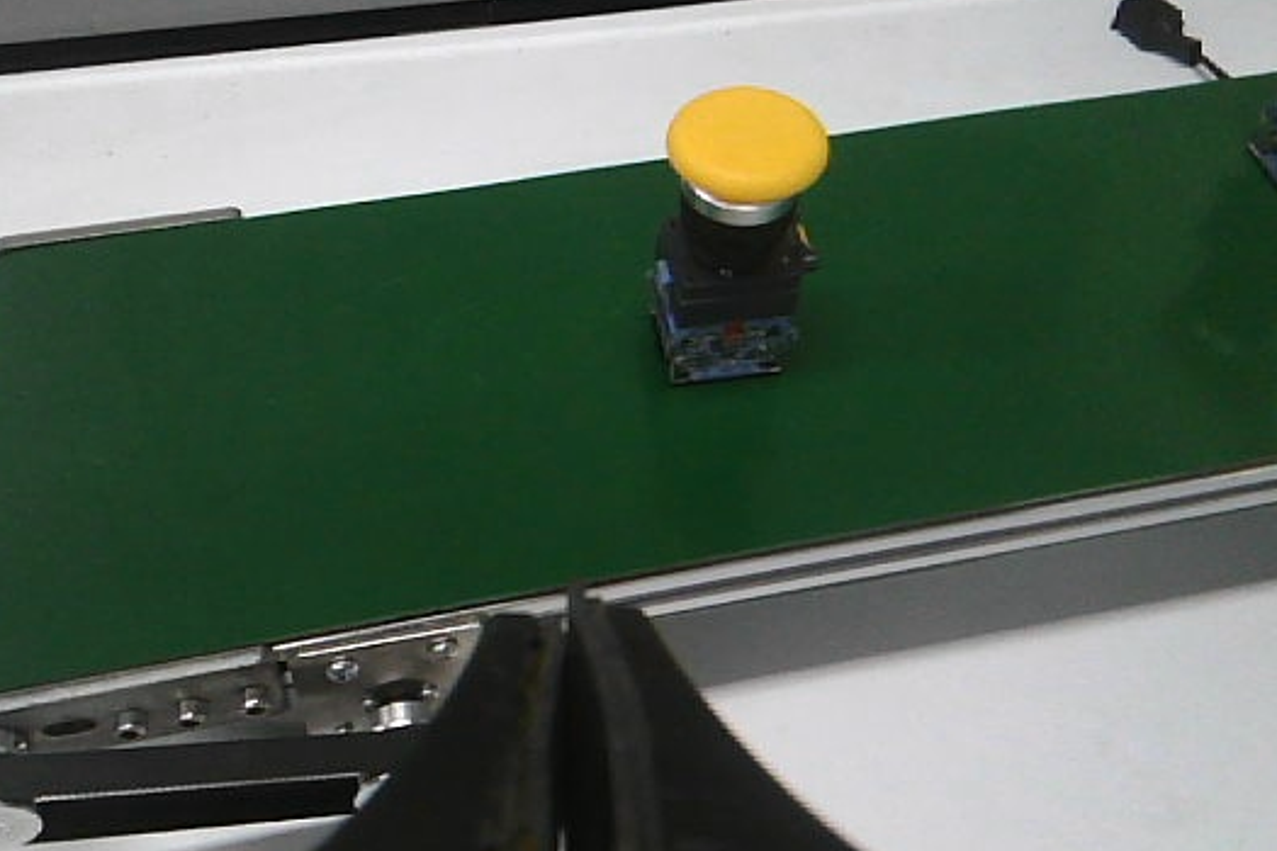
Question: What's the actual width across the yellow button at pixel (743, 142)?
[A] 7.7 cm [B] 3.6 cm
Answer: [B] 3.6 cm

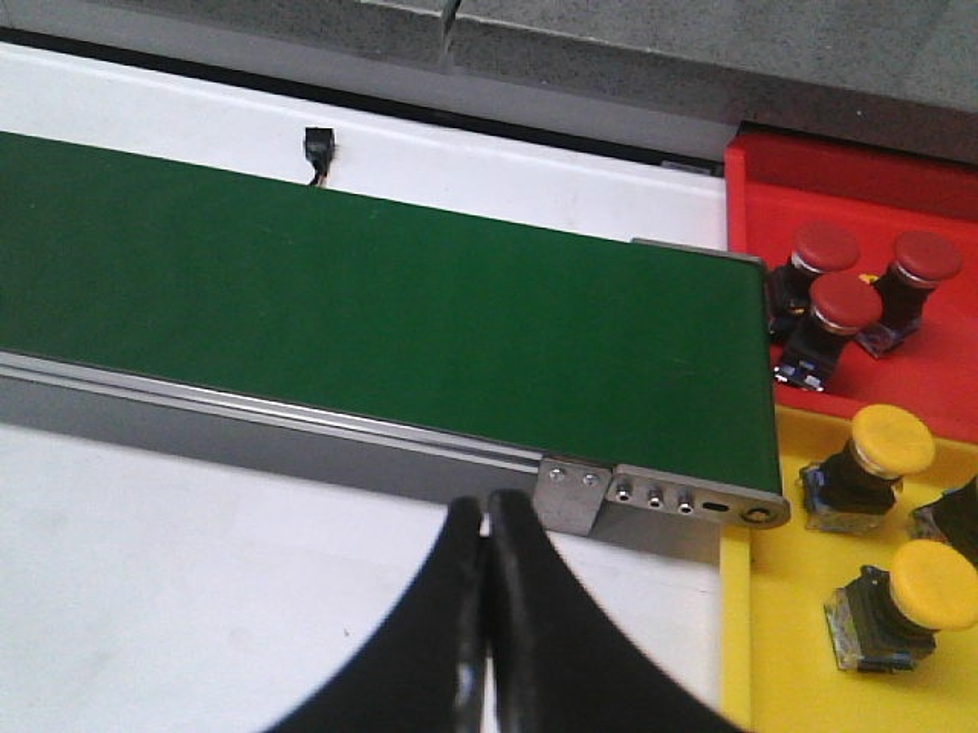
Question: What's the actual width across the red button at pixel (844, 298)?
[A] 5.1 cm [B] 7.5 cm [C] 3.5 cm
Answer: [C] 3.5 cm

